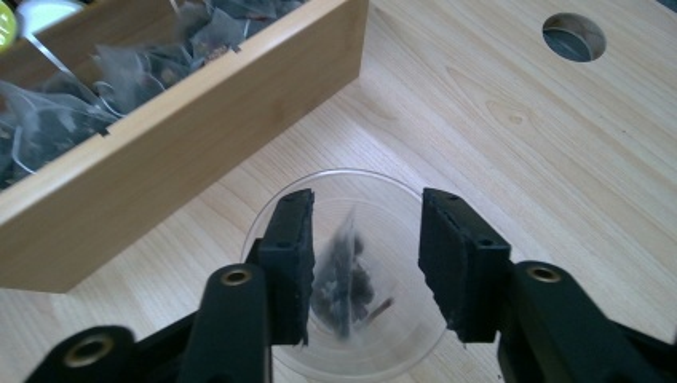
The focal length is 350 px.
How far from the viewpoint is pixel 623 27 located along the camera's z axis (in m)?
0.279

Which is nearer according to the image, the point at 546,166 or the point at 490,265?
the point at 490,265

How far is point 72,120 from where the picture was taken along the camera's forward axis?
16.1 cm

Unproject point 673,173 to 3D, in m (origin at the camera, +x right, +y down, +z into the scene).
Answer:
(0.228, -0.012, 0.235)

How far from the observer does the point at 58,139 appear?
156 millimetres

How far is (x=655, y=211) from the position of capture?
8.83 inches

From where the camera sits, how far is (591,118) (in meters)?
0.248

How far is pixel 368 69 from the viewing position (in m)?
0.255

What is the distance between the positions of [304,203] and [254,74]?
0.338 feet

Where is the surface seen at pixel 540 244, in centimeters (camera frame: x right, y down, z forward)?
(12.5, 3.3, 21.3)

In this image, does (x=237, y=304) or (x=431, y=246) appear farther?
(x=431, y=246)

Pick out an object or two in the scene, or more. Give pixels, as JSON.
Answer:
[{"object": "tea bag", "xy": [347, 280]}]

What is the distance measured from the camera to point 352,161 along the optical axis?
0.750 feet

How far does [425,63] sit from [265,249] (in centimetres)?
23.1

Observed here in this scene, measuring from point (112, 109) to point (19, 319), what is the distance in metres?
0.127

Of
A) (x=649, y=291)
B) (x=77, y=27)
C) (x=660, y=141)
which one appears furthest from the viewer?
(x=660, y=141)

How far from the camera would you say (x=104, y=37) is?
0.601 ft

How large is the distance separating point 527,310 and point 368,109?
19.9 centimetres
